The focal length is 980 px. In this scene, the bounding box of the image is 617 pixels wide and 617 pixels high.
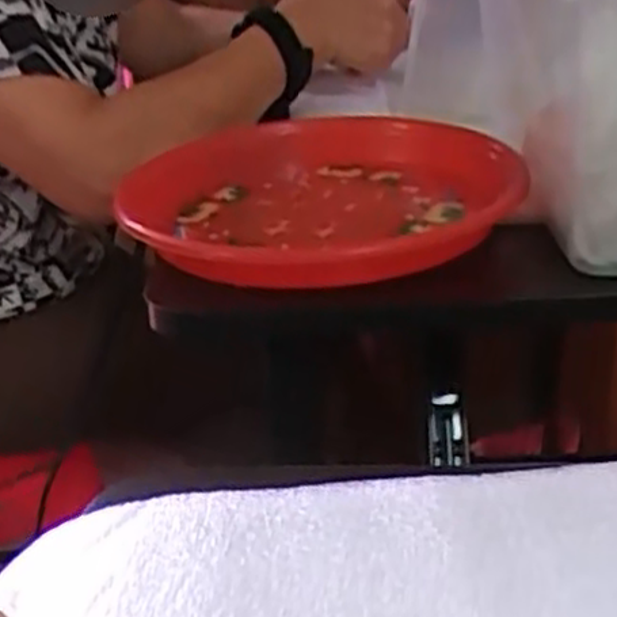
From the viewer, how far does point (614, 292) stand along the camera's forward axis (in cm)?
49.7

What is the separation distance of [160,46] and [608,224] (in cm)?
70.7

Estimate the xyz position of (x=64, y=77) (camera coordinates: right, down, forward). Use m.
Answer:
(-0.168, -0.159, 0.685)

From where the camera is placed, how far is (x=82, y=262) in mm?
873

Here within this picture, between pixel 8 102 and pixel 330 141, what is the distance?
0.220 m

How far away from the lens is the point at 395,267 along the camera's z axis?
496mm

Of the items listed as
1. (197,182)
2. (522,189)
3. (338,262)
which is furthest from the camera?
(197,182)

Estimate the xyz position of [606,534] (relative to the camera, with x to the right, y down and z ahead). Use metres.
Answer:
(0.090, 0.069, 0.294)

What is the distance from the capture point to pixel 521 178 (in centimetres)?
55.9

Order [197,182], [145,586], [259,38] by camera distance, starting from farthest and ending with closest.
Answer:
[259,38]
[197,182]
[145,586]

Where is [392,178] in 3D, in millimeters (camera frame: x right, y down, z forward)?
(54, -83, 633)

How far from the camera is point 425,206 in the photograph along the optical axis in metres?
0.592

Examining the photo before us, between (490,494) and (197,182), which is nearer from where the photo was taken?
(490,494)

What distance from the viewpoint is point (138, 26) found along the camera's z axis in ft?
3.601

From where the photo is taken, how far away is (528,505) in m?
0.314

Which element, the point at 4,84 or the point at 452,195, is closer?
the point at 452,195

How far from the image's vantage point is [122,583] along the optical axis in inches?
11.16

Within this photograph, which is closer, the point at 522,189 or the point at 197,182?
the point at 522,189

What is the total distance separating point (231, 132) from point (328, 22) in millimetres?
175

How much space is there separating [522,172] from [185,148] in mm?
231

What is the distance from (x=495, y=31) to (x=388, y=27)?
0.110 metres

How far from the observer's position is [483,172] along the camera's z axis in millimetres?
602

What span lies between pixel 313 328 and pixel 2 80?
310 millimetres
